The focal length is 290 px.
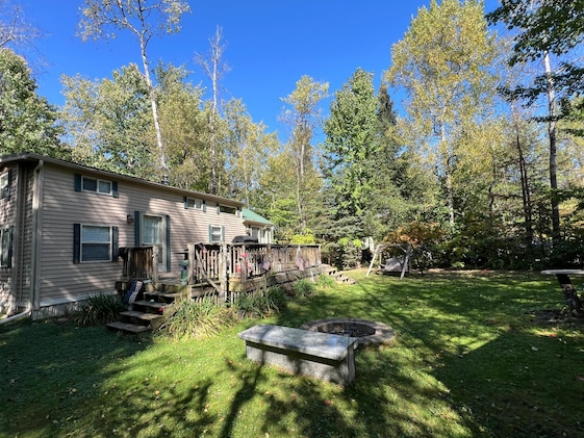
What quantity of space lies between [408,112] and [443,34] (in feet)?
13.2

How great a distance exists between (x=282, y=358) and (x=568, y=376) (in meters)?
3.29

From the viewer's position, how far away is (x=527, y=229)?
13.4 m

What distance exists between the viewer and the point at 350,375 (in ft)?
10.8

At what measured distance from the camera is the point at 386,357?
13.2 ft

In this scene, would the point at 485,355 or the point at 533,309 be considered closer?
the point at 485,355

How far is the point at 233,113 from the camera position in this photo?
2242 cm

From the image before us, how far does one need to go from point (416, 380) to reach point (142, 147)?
72.1 ft

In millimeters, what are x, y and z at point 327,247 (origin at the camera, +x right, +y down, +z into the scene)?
(2166, 1771, 18010)

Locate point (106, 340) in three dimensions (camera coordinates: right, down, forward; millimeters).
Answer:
(-3438, 2262, 5182)

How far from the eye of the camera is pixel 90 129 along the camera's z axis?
61.5 ft

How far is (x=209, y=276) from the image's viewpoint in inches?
257

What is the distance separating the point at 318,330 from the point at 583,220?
47.6 ft

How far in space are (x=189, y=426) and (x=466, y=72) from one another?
19.2 m

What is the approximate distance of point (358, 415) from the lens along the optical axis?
2719 mm

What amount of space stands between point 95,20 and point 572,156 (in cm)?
3020

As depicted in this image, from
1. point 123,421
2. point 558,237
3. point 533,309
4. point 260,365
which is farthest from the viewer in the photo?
point 558,237

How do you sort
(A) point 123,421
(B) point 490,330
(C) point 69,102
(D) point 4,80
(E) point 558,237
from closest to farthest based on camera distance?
(A) point 123,421 → (B) point 490,330 → (E) point 558,237 → (D) point 4,80 → (C) point 69,102

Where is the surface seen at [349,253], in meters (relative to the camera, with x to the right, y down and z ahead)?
(3.47, 2.13, 17.81)

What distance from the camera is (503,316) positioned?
5795 mm

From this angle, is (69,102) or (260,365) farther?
(69,102)

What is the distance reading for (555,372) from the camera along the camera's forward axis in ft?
11.3

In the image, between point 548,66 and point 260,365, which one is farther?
point 548,66
